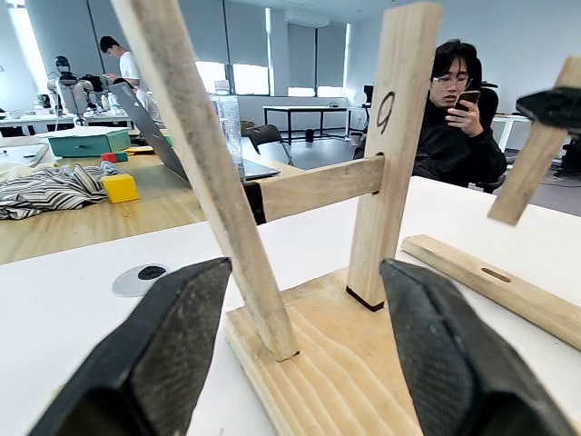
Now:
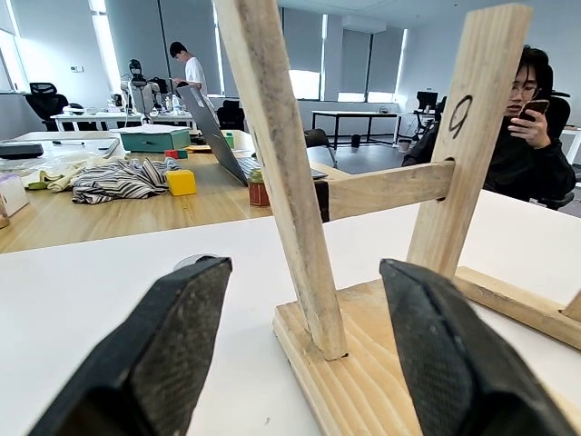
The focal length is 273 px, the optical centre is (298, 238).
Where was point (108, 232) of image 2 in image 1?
[37, 249]
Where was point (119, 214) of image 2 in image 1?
[50, 228]
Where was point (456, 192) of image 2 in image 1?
[387, 185]
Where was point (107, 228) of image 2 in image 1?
[35, 245]
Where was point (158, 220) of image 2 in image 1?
[95, 231]
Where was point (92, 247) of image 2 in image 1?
[18, 269]
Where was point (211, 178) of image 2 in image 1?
[156, 181]
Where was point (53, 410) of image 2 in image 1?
on the gripper
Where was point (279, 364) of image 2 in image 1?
[232, 371]
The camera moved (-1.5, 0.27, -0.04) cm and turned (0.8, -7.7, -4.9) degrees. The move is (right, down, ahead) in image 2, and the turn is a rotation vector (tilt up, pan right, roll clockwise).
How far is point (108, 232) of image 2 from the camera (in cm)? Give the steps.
Match in image 1: (37, 249)
Lens distortion: small
Without the rotation = (37, 249) rotated by (-0.8, 7.7, 4.9) degrees = (99, 233)
Disparity in x = 99 − 108 = -9 px, too small to triangulate
Depth by eye ≈ 40.5 cm
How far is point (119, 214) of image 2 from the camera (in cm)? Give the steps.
Match in image 1: (50, 228)
Lens distortion: small
Without the rotation = (50, 228) rotated by (-0.8, 7.7, 4.9) degrees = (112, 215)
Disparity in x = 112 − 119 = -7 px, too small to triangulate
Depth by eye ≈ 46.0 cm
